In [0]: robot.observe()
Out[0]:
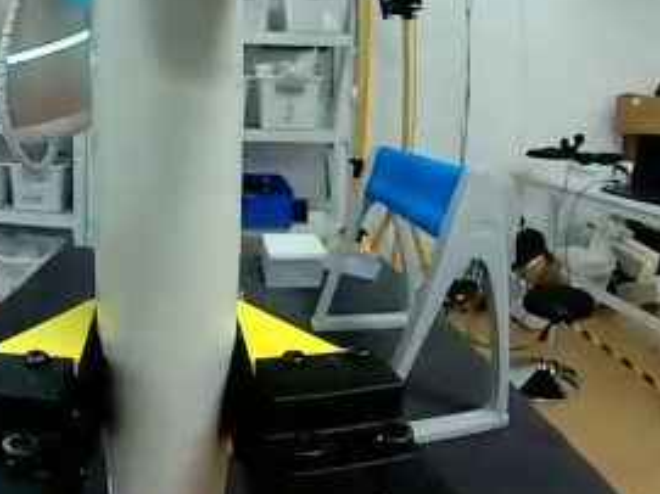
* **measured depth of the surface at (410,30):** 2.25 m
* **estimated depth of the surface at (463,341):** 0.73 m
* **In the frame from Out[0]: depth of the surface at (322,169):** 2.78 m
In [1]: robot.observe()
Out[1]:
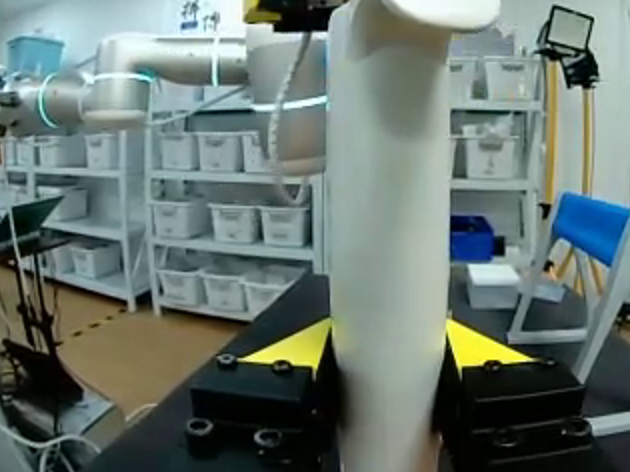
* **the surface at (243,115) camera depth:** 2.79 m
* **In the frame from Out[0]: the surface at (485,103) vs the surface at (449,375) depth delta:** 2.28 m
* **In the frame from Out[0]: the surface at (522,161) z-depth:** 2.66 m
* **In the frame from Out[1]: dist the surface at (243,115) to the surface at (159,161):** 0.67 m
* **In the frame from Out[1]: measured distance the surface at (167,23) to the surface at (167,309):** 2.17 m
